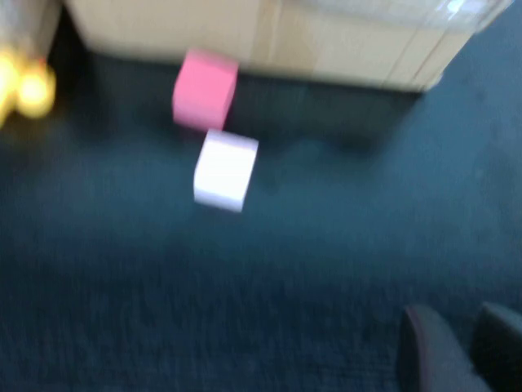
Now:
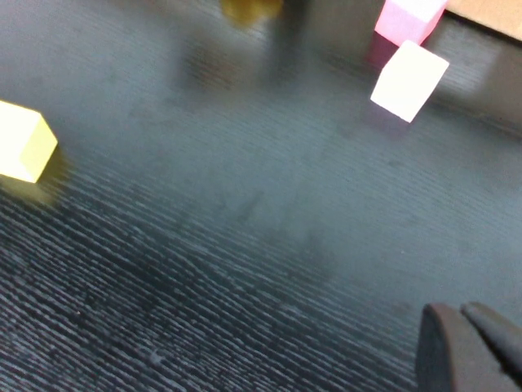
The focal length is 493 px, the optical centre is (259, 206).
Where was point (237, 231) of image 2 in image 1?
out of view
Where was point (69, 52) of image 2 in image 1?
out of view
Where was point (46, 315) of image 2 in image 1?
out of view
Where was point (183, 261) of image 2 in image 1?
out of view
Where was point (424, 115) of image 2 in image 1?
[251, 199]
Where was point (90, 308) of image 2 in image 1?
out of view
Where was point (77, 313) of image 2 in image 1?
out of view
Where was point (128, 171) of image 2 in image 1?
out of view
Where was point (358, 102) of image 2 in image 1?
[182, 208]
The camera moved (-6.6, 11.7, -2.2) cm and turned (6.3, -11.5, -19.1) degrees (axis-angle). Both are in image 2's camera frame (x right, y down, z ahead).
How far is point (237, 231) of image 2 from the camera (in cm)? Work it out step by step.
Same point in image 1: out of view, so can't triangulate
Depth ≈ 33.7 cm
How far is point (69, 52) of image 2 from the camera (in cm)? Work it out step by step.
Same point in image 1: out of view, so can't triangulate
Depth ≈ 38.5 cm
